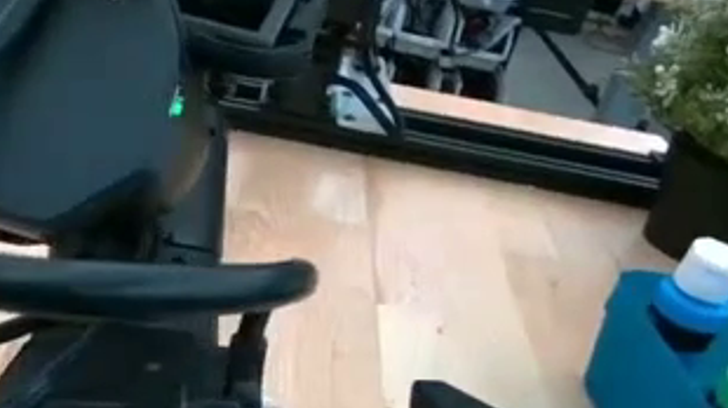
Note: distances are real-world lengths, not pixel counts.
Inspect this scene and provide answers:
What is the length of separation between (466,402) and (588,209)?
58.4 centimetres

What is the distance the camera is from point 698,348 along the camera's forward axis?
0.408 metres

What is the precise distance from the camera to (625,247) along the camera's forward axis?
24.23 inches

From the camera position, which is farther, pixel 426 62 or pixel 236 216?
pixel 426 62

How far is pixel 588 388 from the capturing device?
1.458 ft

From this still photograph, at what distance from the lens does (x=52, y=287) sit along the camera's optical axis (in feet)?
0.288

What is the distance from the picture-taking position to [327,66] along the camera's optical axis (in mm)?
635

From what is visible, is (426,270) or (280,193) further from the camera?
(280,193)

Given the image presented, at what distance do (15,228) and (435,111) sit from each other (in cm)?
63.7

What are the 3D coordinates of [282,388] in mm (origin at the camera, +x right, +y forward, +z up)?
(-41, 377, -93)

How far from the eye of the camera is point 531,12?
224.4cm

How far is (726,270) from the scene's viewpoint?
0.393 metres

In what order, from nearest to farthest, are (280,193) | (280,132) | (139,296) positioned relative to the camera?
(139,296), (280,193), (280,132)

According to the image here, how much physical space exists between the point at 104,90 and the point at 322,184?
44.3cm

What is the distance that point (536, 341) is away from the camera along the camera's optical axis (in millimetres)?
475

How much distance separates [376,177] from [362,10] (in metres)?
0.126

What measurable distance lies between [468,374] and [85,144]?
32.7 cm

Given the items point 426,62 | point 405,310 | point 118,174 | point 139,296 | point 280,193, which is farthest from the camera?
point 426,62

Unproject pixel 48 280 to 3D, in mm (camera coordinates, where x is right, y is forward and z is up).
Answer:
(-38, 88, -9)

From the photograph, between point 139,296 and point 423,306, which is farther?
point 423,306

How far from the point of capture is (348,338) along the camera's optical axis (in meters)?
0.429

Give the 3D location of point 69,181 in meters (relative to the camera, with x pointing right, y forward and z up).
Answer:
(-0.056, 0.138, 0.005)
